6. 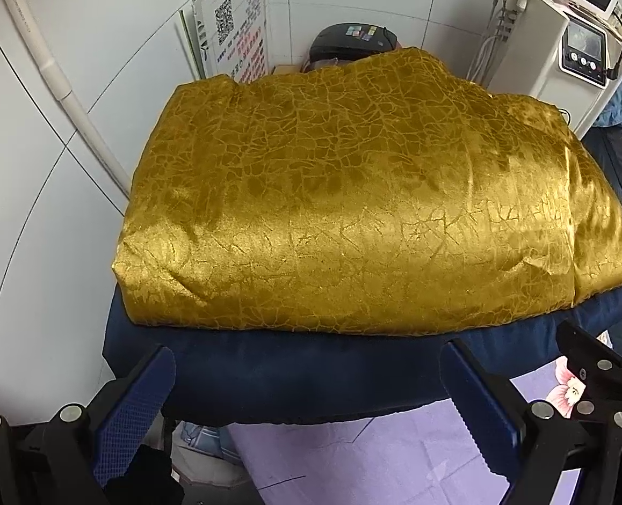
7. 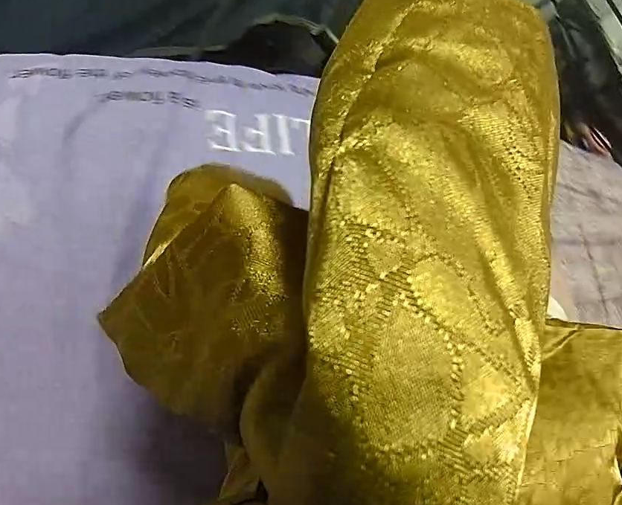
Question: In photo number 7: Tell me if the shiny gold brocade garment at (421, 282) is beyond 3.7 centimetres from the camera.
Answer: yes

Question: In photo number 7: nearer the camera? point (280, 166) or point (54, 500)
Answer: point (54, 500)

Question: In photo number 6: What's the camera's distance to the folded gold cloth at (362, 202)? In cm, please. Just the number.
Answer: 19

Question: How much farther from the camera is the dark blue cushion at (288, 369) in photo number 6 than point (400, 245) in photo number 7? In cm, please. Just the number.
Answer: 13

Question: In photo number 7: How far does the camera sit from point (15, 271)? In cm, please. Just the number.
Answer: 21

